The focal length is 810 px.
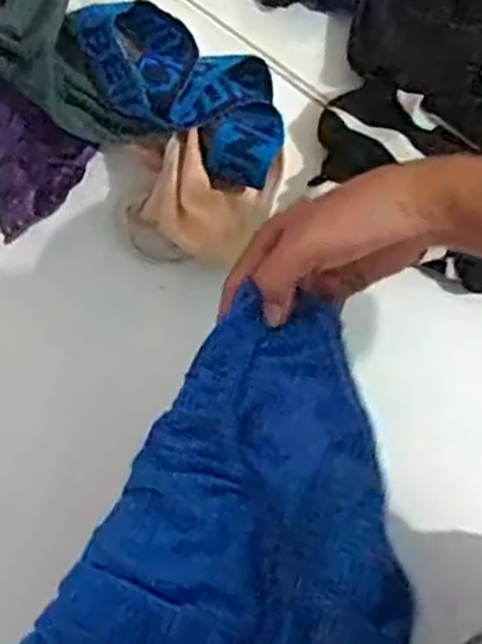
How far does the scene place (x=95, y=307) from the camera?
1.799 ft

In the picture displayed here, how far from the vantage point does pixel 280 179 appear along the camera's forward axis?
610mm

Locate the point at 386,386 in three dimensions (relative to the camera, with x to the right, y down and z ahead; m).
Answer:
(0.111, 0.048, 0.655)

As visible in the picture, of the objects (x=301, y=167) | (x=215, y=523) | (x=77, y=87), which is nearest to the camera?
(x=215, y=523)

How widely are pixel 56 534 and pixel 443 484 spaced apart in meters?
0.306

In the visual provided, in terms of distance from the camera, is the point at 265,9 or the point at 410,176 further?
the point at 265,9

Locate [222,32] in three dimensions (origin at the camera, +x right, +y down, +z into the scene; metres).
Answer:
(-0.015, -0.234, 0.637)

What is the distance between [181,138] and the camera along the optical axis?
54.4 cm

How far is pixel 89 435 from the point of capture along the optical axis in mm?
545

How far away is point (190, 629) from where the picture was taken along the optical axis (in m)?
0.396

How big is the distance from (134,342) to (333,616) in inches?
8.70

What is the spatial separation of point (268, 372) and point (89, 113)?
23.2cm

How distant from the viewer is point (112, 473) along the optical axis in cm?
54.4

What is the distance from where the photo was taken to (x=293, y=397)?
43.0cm

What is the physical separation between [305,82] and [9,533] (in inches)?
15.62

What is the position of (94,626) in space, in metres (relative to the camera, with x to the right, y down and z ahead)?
(-0.071, 0.143, 0.396)

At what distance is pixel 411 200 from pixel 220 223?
0.539ft

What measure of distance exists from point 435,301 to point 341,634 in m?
0.287

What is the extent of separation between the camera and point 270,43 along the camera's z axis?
2.086 ft

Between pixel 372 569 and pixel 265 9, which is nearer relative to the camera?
pixel 372 569

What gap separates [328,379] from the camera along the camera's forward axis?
17.16 inches

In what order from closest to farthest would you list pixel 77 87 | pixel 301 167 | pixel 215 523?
pixel 215 523 → pixel 77 87 → pixel 301 167

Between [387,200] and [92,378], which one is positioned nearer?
[387,200]
